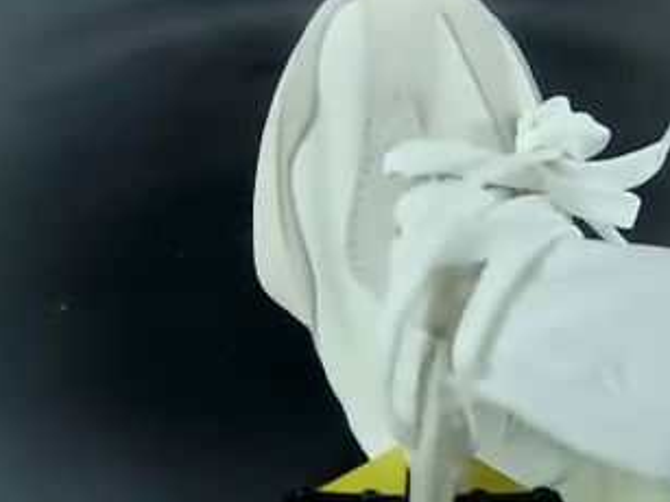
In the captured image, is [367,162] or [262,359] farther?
[262,359]

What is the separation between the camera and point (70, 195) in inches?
7.55

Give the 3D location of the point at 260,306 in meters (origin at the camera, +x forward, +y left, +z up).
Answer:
(0.186, 0.031, -0.022)

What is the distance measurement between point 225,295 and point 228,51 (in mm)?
106

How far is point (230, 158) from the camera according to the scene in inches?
7.40

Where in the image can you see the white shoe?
(369, 186)

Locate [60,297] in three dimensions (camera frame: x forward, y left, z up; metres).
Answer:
(0.192, 0.134, -0.020)

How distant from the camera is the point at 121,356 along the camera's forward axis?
190 mm

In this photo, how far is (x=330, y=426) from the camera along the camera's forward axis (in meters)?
0.185

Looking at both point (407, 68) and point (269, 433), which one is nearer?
point (407, 68)

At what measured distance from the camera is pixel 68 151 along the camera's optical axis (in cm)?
19.2

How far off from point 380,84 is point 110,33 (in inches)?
6.19

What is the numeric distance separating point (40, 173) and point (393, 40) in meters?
0.179

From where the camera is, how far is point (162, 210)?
189mm

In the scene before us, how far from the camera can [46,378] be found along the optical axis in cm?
19.2

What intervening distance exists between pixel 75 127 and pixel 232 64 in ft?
0.274

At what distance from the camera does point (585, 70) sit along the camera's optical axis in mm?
181
